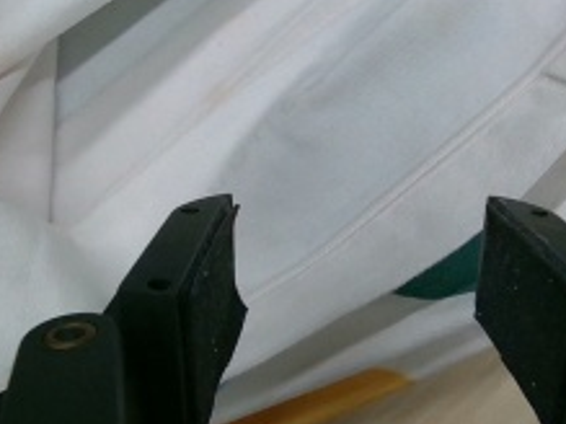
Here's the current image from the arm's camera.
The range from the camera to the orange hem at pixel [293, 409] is 15 cm.
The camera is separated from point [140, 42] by 22 cm.
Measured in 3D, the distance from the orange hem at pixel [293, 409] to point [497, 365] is 7 cm.
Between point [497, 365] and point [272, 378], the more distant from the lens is point [497, 365].
